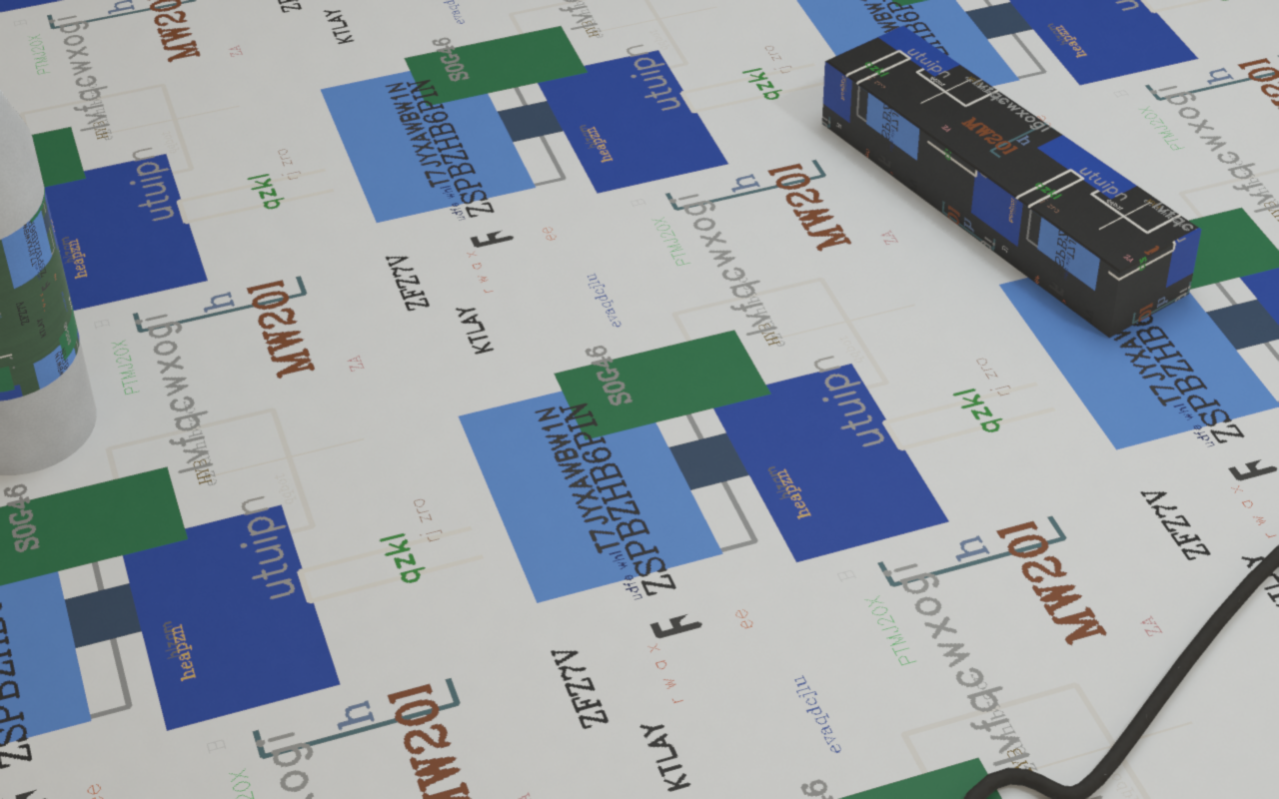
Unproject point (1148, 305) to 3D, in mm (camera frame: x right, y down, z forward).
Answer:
(214, -40, 988)

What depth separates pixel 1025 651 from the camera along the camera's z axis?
86.0 centimetres

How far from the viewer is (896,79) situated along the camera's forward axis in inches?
41.69

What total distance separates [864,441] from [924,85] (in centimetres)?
19.9

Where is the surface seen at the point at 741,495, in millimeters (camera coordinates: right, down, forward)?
(40, 38, 920)

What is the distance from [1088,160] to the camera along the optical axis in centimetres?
101.3

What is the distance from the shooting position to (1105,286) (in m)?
0.971

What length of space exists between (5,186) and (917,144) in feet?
1.316

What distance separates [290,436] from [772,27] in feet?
1.159

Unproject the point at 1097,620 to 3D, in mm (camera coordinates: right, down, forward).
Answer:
(169, 82, 870)

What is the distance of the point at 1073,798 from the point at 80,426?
0.416 m

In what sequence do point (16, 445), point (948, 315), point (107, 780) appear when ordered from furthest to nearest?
point (948, 315)
point (16, 445)
point (107, 780)

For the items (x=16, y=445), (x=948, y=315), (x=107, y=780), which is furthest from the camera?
(x=948, y=315)

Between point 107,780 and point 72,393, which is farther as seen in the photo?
point 72,393

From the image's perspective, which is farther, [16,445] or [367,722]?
[16,445]

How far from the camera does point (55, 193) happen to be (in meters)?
1.067

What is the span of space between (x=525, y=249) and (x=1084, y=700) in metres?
0.333

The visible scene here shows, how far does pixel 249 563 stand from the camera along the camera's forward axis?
2.944 feet

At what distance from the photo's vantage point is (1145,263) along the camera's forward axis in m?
0.967

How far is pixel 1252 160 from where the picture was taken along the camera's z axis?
1.072 m

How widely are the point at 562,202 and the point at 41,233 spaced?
0.261m

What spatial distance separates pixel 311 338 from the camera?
992 millimetres
